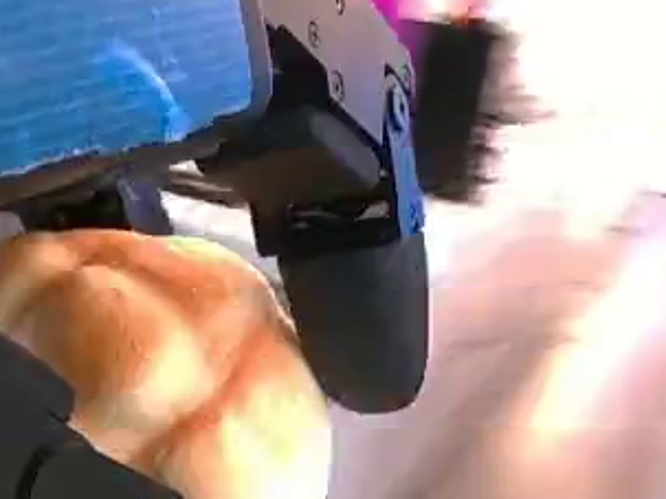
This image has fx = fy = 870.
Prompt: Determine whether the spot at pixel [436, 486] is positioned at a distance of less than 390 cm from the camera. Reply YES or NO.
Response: YES

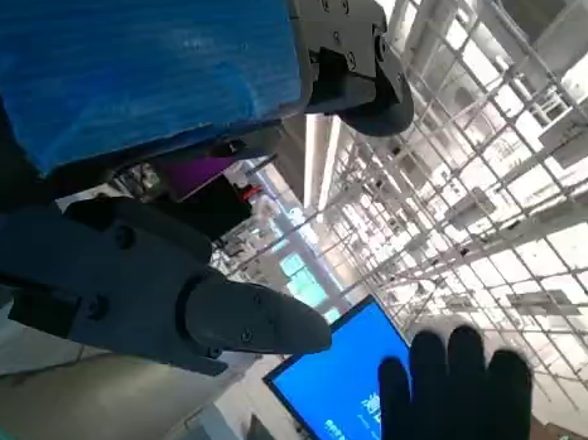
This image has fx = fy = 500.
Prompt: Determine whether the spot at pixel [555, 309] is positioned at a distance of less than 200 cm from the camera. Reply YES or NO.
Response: NO

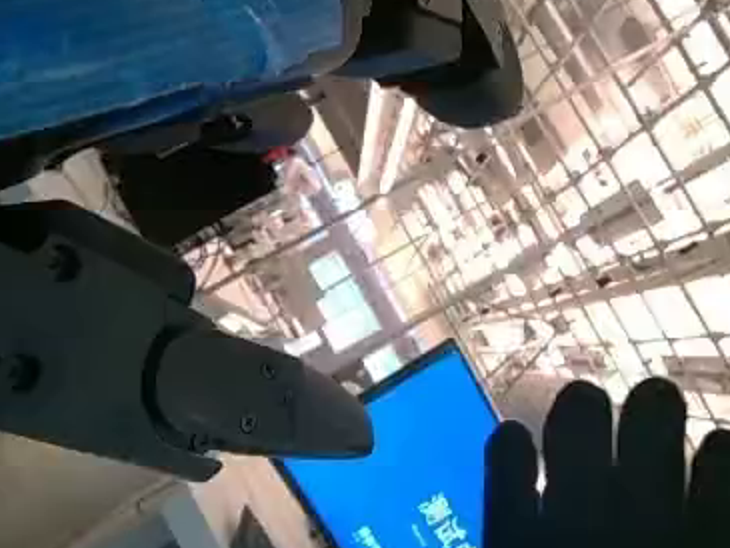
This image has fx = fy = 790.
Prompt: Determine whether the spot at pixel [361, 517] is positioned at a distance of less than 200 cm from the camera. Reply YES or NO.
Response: YES

